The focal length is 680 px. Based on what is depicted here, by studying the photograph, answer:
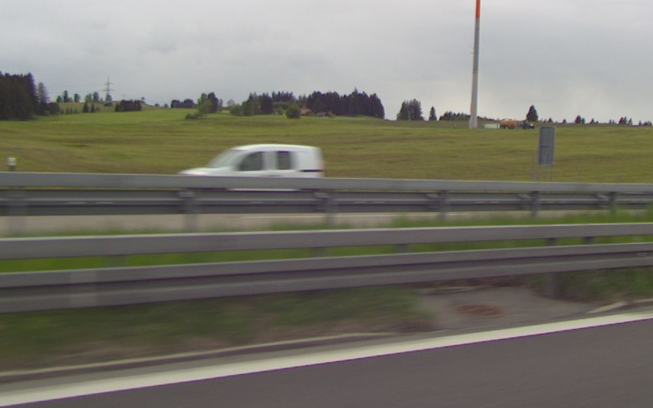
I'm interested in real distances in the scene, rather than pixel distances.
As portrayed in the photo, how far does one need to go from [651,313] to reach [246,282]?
4829 mm

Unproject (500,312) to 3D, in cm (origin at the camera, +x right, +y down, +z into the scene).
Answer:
(206, 122, 796)

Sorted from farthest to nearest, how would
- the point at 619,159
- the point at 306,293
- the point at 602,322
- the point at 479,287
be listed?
the point at 619,159
the point at 479,287
the point at 602,322
the point at 306,293

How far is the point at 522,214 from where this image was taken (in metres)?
11.3

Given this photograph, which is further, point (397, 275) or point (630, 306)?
point (630, 306)

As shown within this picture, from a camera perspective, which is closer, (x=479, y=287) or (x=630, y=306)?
(x=630, y=306)

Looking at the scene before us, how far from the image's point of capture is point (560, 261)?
8170 millimetres

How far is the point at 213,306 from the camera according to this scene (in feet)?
20.7

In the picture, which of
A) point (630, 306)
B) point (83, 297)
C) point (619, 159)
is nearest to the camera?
point (83, 297)

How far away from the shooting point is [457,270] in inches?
294

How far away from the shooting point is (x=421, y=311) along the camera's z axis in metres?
6.95

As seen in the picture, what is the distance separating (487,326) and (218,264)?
9.28ft

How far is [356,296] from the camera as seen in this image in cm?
690

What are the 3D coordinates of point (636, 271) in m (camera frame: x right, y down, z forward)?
(4.10, 0.86, 8.80)

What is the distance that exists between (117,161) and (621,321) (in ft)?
167

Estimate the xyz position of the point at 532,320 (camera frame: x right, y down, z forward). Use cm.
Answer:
(225, 122, 732)

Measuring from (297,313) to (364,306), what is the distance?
739 mm

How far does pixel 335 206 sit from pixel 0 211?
14.1 ft

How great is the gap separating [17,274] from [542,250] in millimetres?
5619

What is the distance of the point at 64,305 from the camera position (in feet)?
18.4

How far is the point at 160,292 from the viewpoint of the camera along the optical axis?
19.6ft

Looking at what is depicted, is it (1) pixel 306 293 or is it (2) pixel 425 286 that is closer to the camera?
(1) pixel 306 293

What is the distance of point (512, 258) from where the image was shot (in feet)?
25.8
